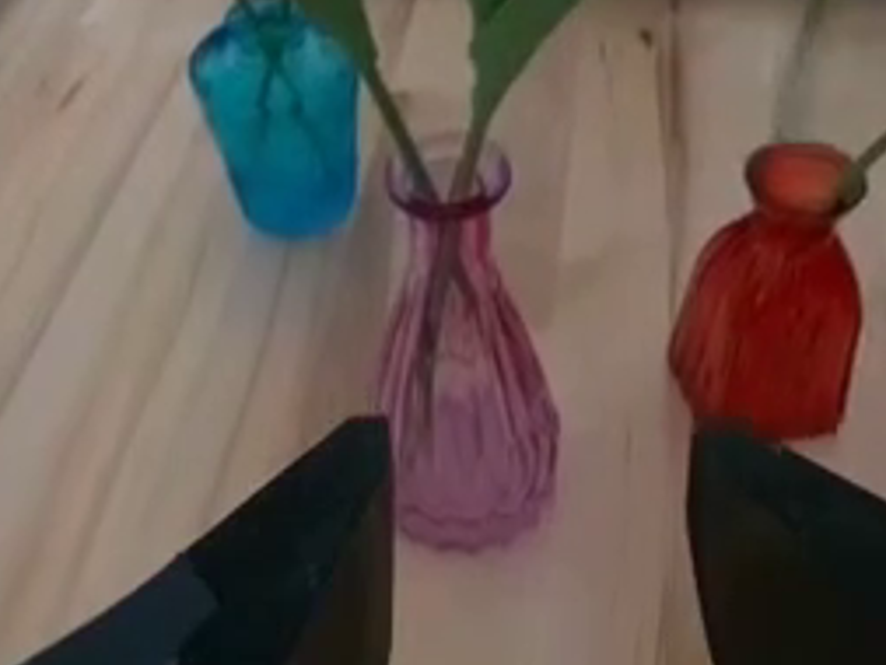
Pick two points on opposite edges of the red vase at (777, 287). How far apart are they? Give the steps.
True span ≈ 5.6 cm
Edges: (694, 269), (858, 306)
Span in the image = √((858 - 694)² + (306 - 269)²) = 168 px
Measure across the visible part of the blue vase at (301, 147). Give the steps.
True span ≈ 10.1 cm
Edges: (246, 8), (332, 226)
Span in the image = √((332 - 246)² + (226 - 8)²) = 234 px
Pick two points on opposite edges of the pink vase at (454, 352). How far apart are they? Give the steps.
True span ≈ 4.9 cm
Edges: (383, 363), (529, 341)
Span in the image = √((529 - 383)² + (363 - 341)²) = 148 px
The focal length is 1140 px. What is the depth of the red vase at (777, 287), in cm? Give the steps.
Depth = focal length · true span / span in the image = 1140 · 5.6 / 168 = 38.0 cm
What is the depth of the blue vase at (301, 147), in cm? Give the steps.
Depth = focal length · true span / span in the image = 1140 · 10.1 / 234 = 49.2 cm
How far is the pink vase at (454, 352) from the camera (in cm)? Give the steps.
Depth = focal length · true span / span in the image = 1140 · 4.9 / 148 = 37.7 cm
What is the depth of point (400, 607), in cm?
37.8
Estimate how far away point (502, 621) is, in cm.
37.4
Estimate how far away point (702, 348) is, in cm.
40.6
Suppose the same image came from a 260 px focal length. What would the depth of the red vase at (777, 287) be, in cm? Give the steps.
Depth = focal length · true span / span in the image = 260 · 5.6 / 168 = 8.7 cm
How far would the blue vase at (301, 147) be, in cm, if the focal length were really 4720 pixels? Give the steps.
Depth = focal length · true span / span in the image = 4720 · 10.1 / 234 = 203.7 cm
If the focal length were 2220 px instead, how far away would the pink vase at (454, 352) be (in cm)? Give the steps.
Depth = focal length · true span / span in the image = 2220 · 4.9 / 148 = 73.5 cm
